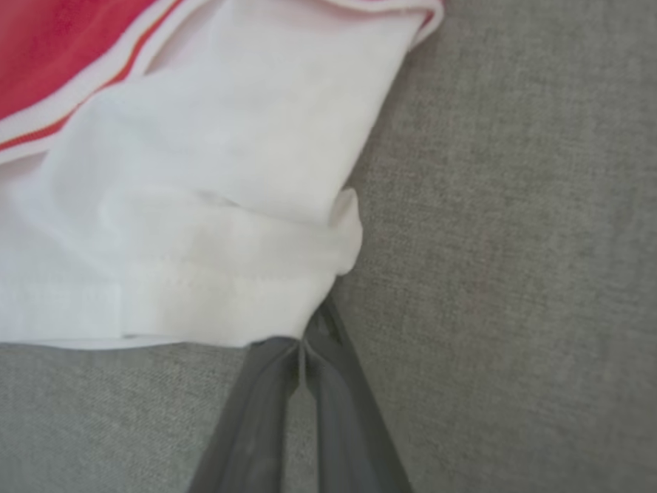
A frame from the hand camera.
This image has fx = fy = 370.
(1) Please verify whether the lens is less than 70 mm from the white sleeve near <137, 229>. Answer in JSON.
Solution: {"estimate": false}
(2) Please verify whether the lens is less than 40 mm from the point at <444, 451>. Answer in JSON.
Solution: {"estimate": false}
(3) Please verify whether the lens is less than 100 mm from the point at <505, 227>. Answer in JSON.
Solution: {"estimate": true}
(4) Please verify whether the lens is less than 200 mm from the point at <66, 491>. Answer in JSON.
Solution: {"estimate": true}
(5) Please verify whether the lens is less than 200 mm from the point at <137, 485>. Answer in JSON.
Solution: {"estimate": true}
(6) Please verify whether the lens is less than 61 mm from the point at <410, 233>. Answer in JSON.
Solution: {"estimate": false}
